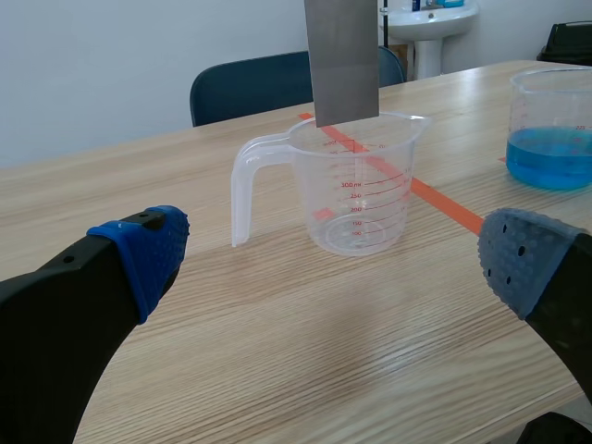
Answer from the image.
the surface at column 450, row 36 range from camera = 2.23 m
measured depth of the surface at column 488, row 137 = 0.44 m
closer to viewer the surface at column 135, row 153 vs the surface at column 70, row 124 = the surface at column 135, row 153
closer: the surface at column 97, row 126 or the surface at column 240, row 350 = the surface at column 240, row 350
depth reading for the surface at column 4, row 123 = 0.84 m
